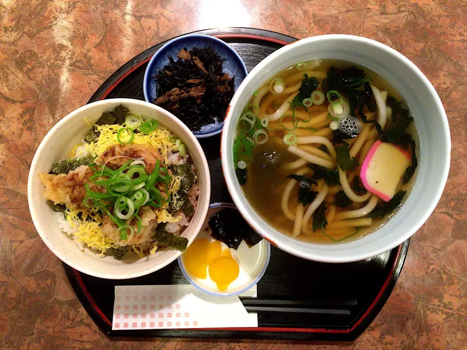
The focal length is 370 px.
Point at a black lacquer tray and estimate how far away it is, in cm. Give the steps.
Pixel: (282, 269)
Opposite edges: (112, 74), (338, 339)
Size in pixels = sqrt((338 - 112)^2 + (339 - 74)^2) = 348 px
Actual size: about 37.7 cm
Distance from the camera = focal length * actual size / size in pixels = 370 * 37.7 / 348 = 40.1 cm
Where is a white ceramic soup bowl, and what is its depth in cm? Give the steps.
Pixel: (423, 120)
Opposite edges: (320, 37), (388, 249)
Size in pixels = sqrt((388 - 320)^2 + (249 - 37)^2) = 223 px
Actual size: about 18.0 cm
Distance from the camera = focal length * actual size / size in pixels = 370 * 18.0 / 223 = 29.9 cm
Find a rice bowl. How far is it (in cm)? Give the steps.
Pixel: (113, 163)
Opposite edges: (35, 225), (203, 155)
Size in pixels = sqrt((203 - 35)^2 + (225 - 155)^2) = 182 px
Actual size: about 17.0 cm
Distance from the camera = focal length * actual size / size in pixels = 370 * 17.0 / 182 = 34.6 cm
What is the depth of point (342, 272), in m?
0.40
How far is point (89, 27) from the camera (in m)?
0.46
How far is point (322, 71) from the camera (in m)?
0.34
